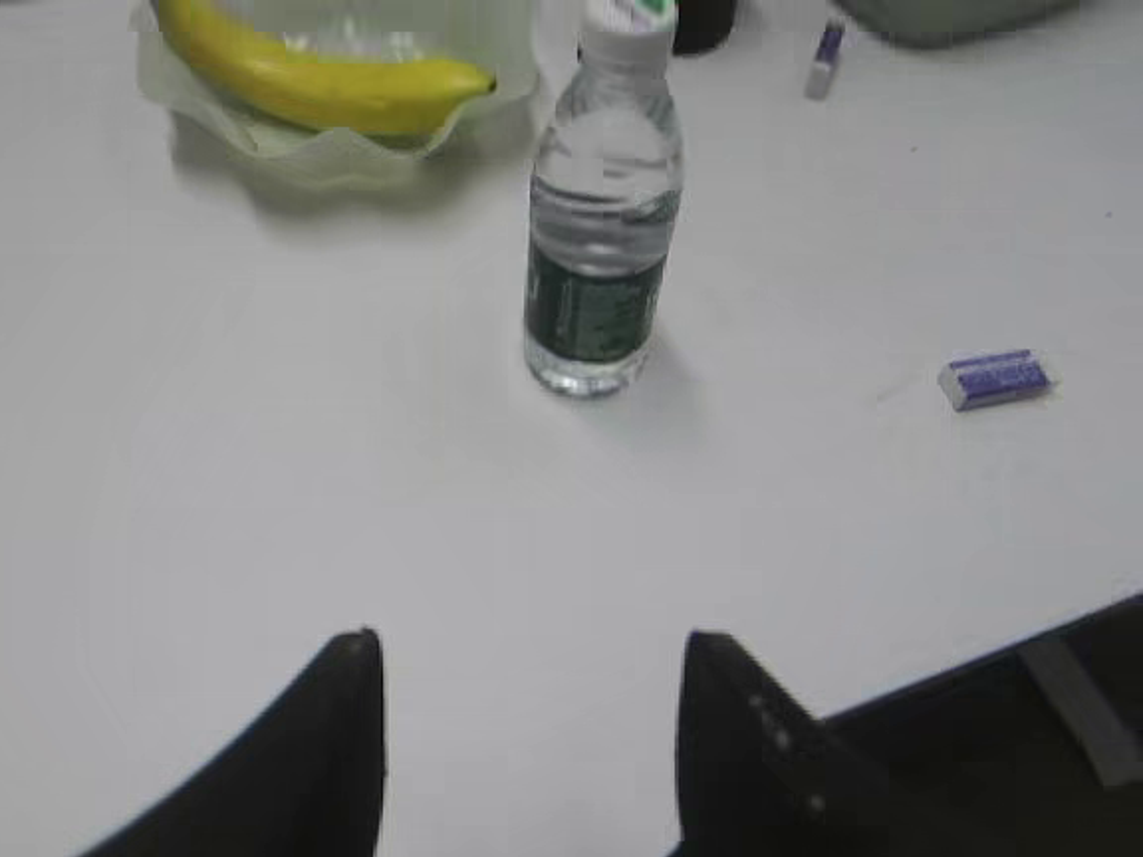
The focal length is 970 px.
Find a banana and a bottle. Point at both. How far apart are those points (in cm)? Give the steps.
Banana: at (320, 78), depth ~ 51.7 cm
Bottle: at (604, 221), depth ~ 36.5 cm
Offset in the image plane ~ 17.3 cm
Depth offset = 51.7 - 36.5 = 15.2 cm
Straight-line distance = sqrt(offset in the image plane**2 + depth offset**2) = sqrt(17.3**2 + 15.2**2) = 23.0 cm
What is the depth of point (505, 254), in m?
0.500
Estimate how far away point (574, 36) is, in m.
0.611
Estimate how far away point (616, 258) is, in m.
0.378
